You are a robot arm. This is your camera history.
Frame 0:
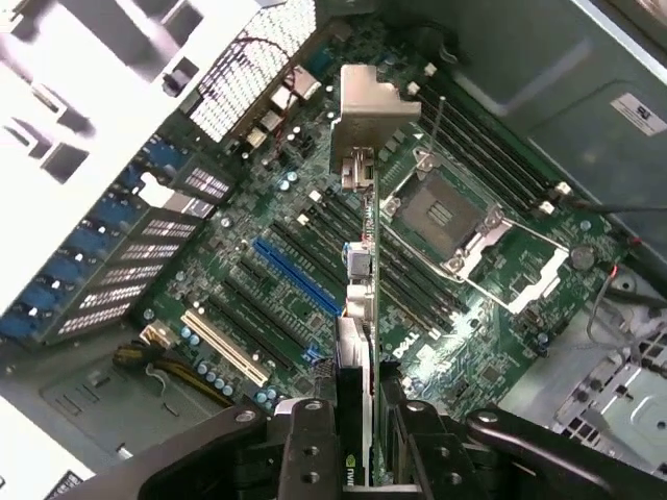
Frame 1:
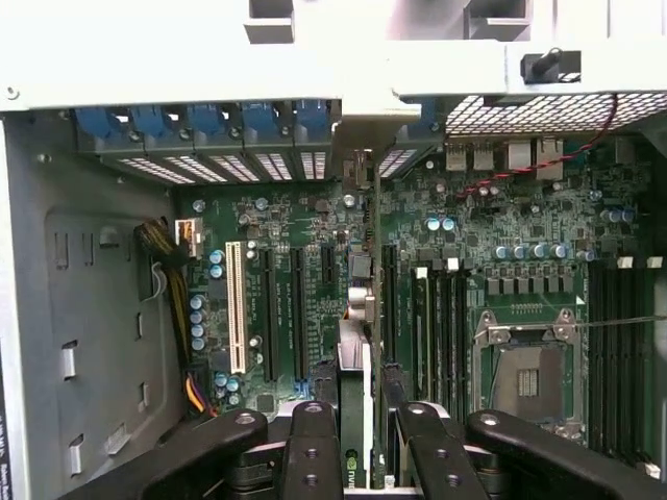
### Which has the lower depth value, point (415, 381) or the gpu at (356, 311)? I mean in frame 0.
The gpu at (356, 311)

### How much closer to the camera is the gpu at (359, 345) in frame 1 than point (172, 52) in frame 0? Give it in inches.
8.2 inches

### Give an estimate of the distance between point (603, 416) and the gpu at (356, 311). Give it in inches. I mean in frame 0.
8.5 inches

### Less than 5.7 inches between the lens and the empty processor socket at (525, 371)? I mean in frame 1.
No

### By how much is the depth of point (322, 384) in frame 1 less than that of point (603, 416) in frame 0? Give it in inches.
5.2 inches

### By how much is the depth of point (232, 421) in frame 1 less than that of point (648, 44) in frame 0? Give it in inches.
3.7 inches

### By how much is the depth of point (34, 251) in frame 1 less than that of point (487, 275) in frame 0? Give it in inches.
7.9 inches

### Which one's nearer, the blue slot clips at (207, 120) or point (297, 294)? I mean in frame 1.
The blue slot clips at (207, 120)

